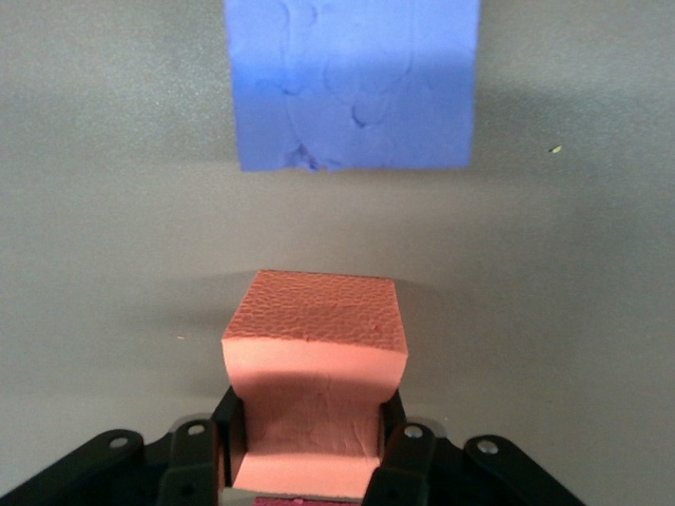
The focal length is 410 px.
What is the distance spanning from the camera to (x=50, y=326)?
0.636 ft

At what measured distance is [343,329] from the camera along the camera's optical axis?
0.140 meters

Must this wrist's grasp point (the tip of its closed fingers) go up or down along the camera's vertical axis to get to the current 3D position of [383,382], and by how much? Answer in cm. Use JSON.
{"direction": "up", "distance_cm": 2.1}

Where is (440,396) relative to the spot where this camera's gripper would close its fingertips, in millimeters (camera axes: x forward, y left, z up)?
(39, -60, -7)

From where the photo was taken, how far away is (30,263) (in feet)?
0.600

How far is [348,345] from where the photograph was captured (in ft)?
0.431

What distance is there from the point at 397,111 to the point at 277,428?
111mm

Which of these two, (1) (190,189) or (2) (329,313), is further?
(1) (190,189)

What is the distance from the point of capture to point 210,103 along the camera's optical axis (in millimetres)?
158

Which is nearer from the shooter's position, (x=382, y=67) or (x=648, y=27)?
(x=382, y=67)

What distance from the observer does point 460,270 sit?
18.0cm

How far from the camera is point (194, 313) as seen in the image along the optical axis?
190mm

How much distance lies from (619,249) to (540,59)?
8.8 centimetres

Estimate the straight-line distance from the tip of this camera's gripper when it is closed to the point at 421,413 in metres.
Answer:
0.069

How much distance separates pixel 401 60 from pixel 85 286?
16.9cm

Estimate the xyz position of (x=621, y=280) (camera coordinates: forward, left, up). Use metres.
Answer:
(0.180, -0.125, -0.010)

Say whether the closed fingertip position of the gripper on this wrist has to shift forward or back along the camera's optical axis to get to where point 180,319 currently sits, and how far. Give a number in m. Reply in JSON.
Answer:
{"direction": "forward", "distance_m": 0.027}

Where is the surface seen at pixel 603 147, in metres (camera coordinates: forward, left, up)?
(0.161, -0.105, 0.044)

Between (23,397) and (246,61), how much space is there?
0.704 ft

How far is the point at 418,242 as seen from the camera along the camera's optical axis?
17.6cm

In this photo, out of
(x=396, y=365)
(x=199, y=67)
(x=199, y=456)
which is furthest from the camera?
(x=199, y=67)

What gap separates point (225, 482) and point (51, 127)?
150mm

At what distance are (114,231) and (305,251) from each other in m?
0.084

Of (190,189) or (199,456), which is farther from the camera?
(190,189)

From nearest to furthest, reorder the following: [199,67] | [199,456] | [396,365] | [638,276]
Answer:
[199,456]
[396,365]
[199,67]
[638,276]

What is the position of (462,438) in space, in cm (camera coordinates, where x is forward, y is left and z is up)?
(21.2, -6.3, -9.4)

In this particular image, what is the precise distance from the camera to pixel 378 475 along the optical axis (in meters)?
0.090
